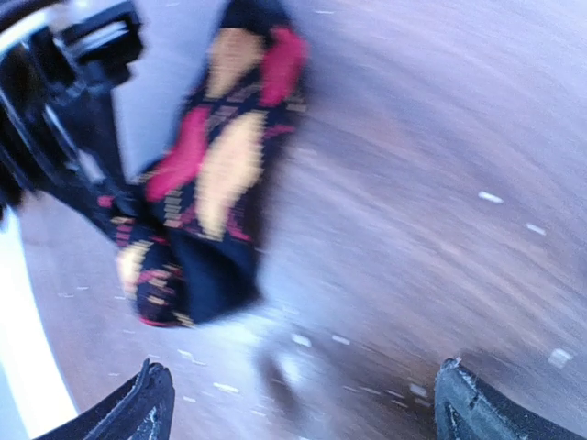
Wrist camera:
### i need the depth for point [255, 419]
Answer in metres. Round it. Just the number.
0.11

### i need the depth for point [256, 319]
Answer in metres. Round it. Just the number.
0.12

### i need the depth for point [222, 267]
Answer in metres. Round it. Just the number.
0.13

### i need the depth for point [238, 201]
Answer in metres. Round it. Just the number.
0.13

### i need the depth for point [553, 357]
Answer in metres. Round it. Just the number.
0.08

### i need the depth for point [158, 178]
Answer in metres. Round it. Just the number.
0.15

